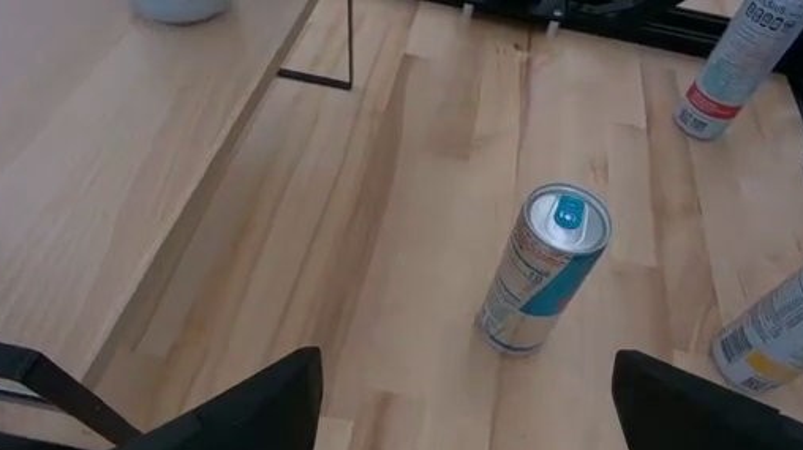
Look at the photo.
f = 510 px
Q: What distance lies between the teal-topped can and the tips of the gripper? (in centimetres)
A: roughly 19.3 centimetres
